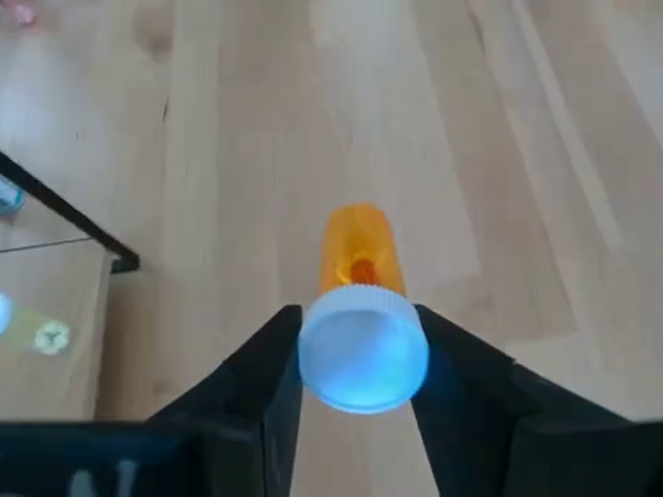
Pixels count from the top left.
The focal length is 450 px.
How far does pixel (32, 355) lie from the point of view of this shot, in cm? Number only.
27.2

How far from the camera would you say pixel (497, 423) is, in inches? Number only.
2.5

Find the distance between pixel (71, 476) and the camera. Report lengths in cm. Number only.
3.4

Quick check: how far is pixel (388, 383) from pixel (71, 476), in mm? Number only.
65

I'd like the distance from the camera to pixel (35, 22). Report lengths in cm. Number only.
48.0

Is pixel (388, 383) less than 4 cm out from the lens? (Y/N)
N

